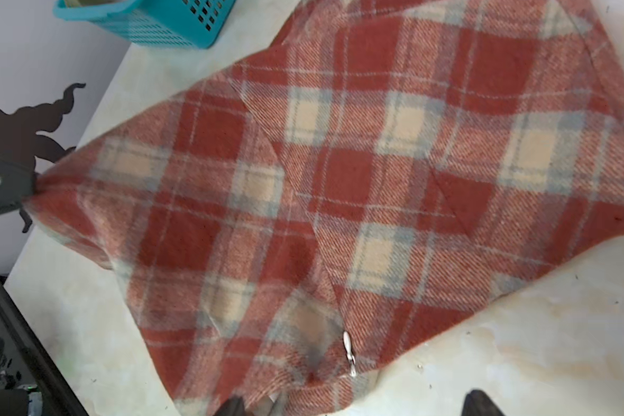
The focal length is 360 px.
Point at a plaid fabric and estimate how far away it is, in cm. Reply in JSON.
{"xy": [405, 159], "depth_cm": 25.3}
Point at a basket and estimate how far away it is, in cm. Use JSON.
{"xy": [175, 14], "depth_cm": 41.1}
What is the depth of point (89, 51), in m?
0.610
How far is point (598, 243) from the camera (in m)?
0.204
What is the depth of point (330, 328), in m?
0.249
